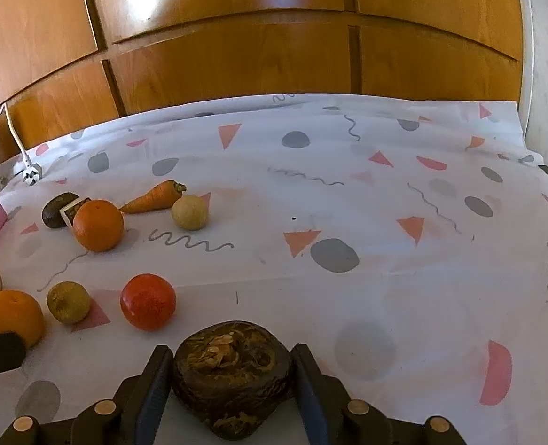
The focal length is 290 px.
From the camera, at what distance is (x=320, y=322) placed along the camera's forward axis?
13.1 cm

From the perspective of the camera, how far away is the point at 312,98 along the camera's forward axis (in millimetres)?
409

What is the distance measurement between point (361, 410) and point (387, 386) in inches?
1.74

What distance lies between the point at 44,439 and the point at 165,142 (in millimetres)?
301

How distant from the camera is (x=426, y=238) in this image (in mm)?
179

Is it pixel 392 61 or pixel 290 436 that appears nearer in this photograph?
pixel 290 436

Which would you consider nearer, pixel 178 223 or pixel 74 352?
pixel 74 352

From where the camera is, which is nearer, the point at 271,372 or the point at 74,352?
the point at 271,372

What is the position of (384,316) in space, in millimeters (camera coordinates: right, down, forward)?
(56, 44, 131)

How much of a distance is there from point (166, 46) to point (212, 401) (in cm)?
46.5

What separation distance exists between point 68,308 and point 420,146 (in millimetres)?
356

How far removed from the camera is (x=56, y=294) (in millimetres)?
122

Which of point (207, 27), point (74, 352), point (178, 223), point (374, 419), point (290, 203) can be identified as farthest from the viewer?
point (207, 27)

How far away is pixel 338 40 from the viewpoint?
0.38 m

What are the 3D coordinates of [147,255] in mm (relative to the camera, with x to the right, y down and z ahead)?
(-84, 20, 178)

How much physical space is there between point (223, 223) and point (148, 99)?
34.0cm

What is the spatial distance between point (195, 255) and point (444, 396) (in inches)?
6.29

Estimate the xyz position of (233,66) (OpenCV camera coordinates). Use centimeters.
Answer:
(-5.1, -24.4, 39.7)

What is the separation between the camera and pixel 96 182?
0.28m

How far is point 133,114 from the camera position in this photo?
1.397 feet

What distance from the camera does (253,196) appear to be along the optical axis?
0.750 feet

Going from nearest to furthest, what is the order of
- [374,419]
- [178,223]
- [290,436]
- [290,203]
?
[374,419]
[290,436]
[178,223]
[290,203]

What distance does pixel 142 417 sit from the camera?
5.9 cm
